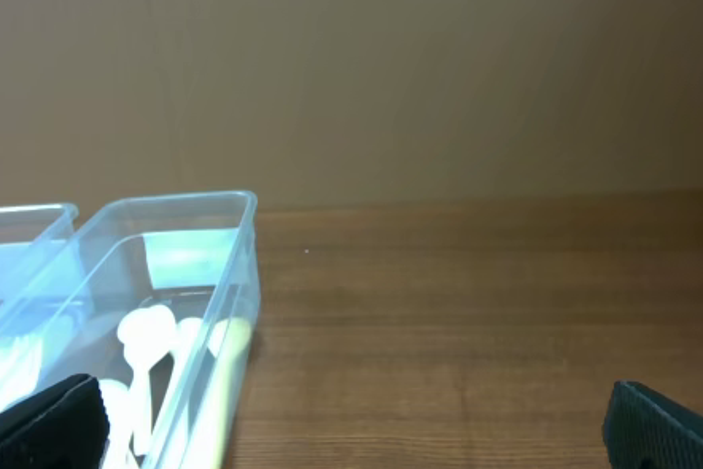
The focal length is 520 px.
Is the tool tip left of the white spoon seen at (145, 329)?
No
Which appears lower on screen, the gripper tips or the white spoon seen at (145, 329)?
The gripper tips
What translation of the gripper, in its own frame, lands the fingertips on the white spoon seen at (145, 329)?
0.166 m left, 0.179 m down, 0.257 m forward
